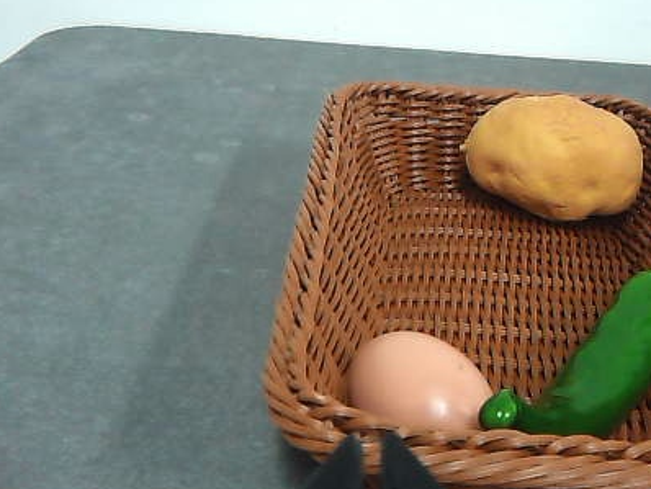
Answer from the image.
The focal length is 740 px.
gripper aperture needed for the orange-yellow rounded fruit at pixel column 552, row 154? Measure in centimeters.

6.4 centimeters

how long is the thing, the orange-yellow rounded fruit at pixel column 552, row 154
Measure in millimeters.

92 millimeters

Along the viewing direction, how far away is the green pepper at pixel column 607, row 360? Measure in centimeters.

27.2 centimeters

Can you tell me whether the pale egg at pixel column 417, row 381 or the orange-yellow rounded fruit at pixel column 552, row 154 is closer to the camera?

The pale egg

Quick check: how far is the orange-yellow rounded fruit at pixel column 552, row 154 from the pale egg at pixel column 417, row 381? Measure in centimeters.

17.9 centimeters

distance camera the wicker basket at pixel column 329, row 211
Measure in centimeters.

30.7 centimeters

